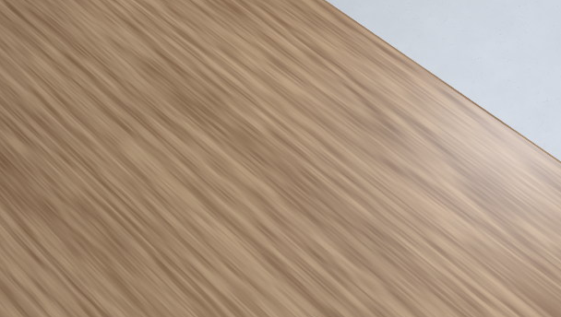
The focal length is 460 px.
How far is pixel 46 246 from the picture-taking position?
277 mm

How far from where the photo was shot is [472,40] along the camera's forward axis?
1028 mm

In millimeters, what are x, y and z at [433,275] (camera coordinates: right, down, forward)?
(81, 62, 239)

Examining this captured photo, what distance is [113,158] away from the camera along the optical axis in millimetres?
287

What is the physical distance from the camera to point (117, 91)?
0.30 meters

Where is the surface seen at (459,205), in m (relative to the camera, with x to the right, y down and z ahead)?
(0.098, 0.025, 0.247)

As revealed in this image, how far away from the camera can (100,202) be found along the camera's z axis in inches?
11.02

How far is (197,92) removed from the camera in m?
0.29

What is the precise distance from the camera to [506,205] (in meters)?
0.24

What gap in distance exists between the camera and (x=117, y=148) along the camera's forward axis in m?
0.29

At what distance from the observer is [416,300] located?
236 mm

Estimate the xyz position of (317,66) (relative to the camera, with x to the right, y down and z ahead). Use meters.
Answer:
(0.023, -0.056, 0.283)
